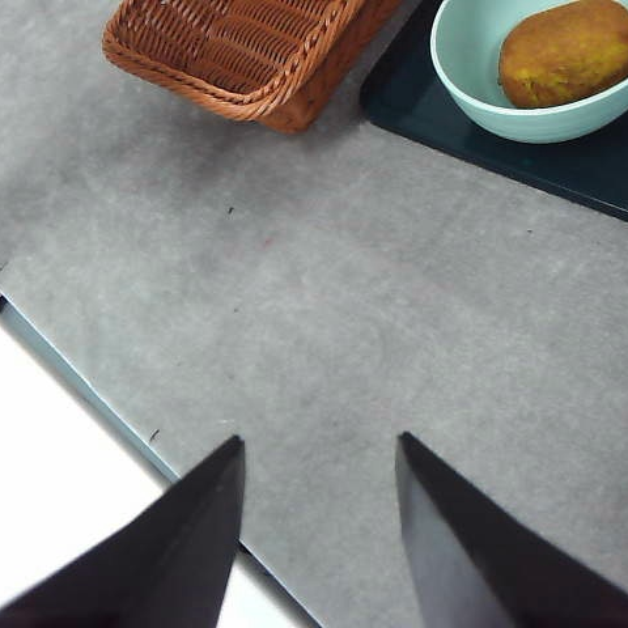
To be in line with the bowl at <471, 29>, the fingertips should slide 85 mm right.
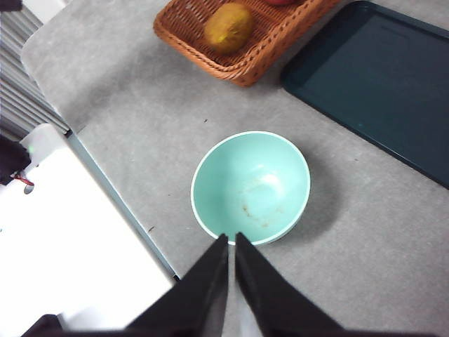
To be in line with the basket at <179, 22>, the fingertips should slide 74 mm left.
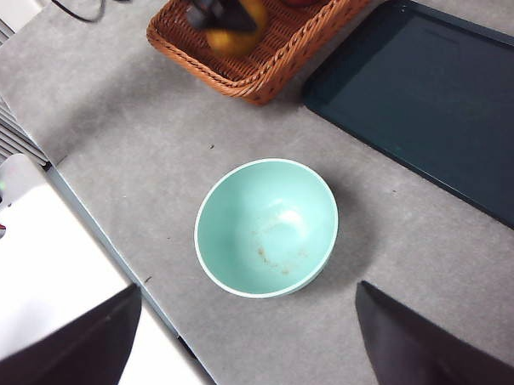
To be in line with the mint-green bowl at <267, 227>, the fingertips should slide 18 mm right.
